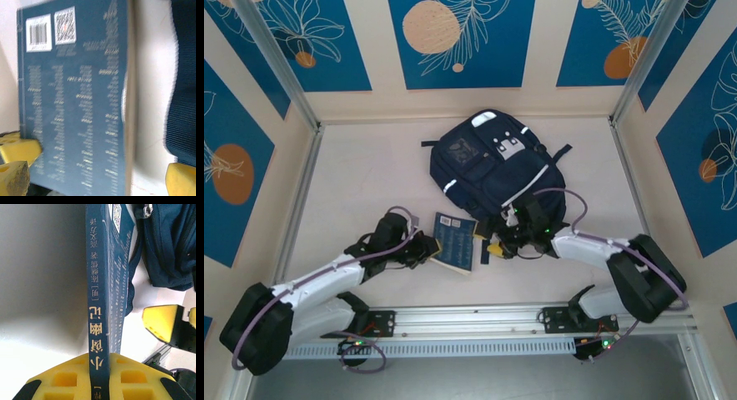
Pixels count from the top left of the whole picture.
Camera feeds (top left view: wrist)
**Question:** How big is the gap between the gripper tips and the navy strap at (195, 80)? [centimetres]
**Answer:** It's 7.3cm.

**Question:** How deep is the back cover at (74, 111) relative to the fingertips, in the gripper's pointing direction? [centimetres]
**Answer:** I'd say 7.0cm.

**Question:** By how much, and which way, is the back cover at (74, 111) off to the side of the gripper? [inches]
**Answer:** It's 0.8in to the left.

